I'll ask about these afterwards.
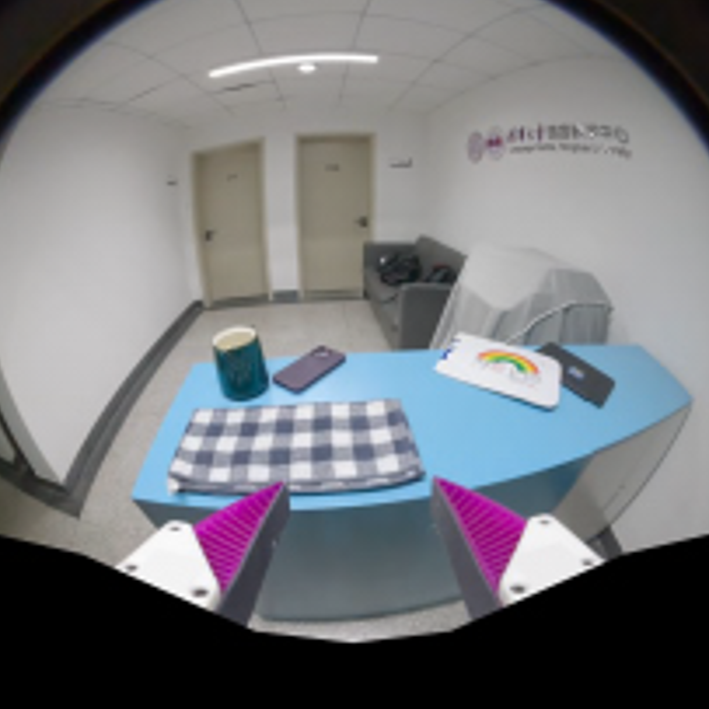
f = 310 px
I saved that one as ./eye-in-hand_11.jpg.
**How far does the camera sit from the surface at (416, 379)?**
Approx. 63.8 cm

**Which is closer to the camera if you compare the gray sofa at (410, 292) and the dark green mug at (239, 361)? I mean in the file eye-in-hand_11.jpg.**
The dark green mug

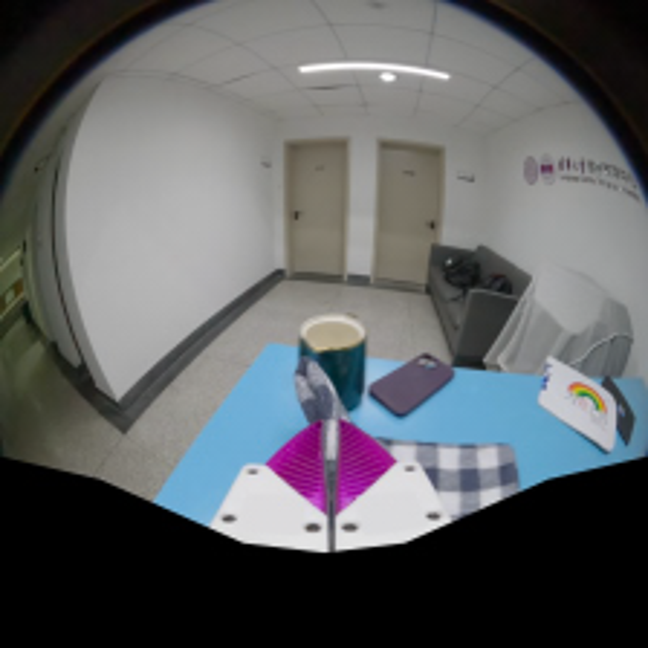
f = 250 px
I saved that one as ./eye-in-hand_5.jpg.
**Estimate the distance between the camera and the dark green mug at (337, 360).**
Approx. 32.3 cm

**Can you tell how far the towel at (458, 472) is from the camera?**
Approx. 23.8 cm

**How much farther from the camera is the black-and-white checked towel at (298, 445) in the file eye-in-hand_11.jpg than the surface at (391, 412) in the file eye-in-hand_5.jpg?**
8.7 cm

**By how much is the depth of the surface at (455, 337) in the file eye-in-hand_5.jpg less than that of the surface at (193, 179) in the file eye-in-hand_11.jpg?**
117.5 cm

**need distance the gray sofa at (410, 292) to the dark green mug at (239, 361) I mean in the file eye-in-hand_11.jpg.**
Approx. 158.0 cm

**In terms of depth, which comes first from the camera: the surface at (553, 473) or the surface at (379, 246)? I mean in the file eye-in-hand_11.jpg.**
The surface at (553, 473)

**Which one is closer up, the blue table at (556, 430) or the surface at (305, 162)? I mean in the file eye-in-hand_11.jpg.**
The blue table at (556, 430)

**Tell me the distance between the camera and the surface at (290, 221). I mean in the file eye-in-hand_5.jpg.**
Approx. 365.8 cm

